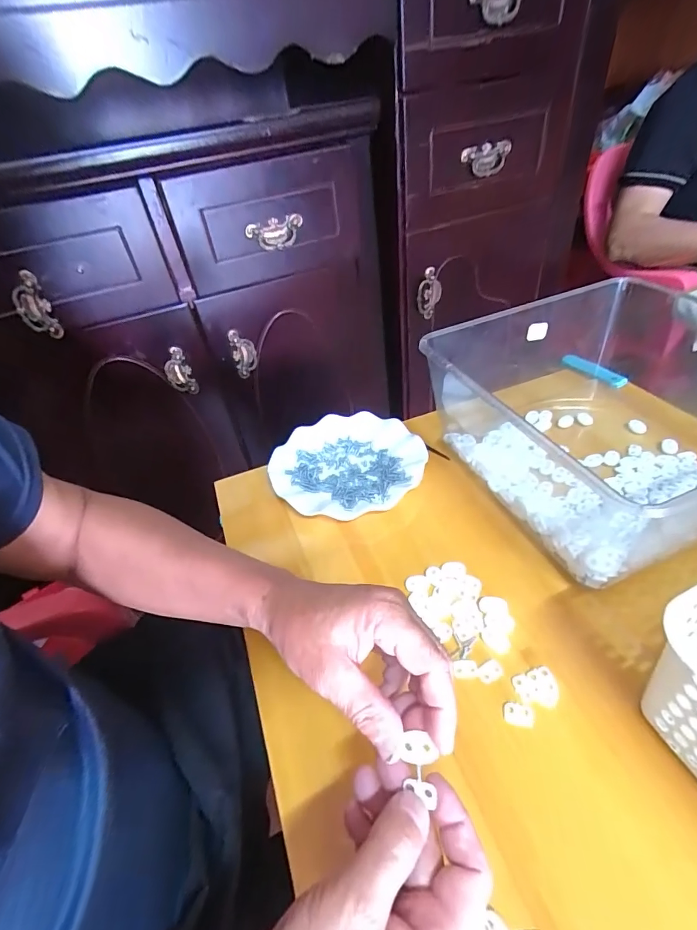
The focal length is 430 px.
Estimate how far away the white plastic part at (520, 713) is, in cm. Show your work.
Edge pixels: (502, 715), (535, 715)
True size ≈ 2.4 cm
Apparent size = 535 − 502 = 33 px
Depth = focal length × true size / apparent size = 430 × 2.4 / 33 = 31.3 cm
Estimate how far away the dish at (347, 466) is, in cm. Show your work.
Edge pixels: (267, 466), (426, 466)
True size ≈ 19.9 cm
Apparent size = 426 − 267 = 159 px
Depth = focal length × true size / apparent size = 430 × 19.9 / 159 = 53.8 cm
